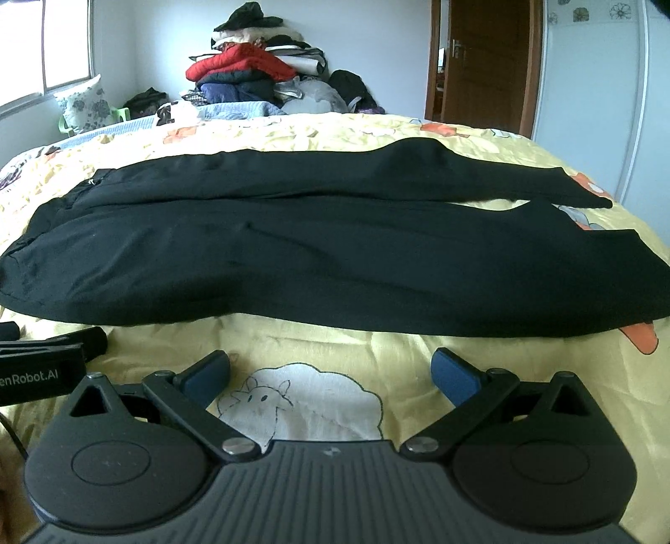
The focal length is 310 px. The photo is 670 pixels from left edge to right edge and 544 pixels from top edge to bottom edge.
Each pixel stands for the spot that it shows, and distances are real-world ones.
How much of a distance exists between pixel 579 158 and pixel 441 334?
3.718ft

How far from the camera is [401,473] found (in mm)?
48

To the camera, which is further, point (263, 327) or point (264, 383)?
point (263, 327)

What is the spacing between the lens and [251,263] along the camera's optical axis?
204 millimetres

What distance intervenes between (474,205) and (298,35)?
246.0 centimetres

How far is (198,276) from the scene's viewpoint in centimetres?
19.0

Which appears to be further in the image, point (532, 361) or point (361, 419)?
point (532, 361)

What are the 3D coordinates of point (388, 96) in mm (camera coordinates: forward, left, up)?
(2159, -453, 1468)

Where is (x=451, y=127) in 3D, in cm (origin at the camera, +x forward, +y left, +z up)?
(60.9, -26.9, 34.7)

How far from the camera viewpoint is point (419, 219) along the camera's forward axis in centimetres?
25.2

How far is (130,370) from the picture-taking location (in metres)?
0.146

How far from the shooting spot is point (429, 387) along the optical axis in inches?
5.73

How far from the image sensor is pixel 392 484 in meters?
0.046

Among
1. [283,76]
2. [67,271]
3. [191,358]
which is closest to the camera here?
[191,358]

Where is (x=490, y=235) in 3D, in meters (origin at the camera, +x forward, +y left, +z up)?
(0.237, -0.132, 0.039)

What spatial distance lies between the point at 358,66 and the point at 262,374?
2.569 metres

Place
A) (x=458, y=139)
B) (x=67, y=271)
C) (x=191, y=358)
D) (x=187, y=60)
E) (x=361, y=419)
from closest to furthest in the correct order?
(x=361, y=419), (x=191, y=358), (x=67, y=271), (x=458, y=139), (x=187, y=60)

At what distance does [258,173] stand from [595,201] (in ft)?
1.555

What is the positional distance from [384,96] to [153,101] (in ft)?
6.661

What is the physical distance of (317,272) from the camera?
199mm

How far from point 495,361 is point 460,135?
0.527 meters

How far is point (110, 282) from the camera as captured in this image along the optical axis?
0.189 metres
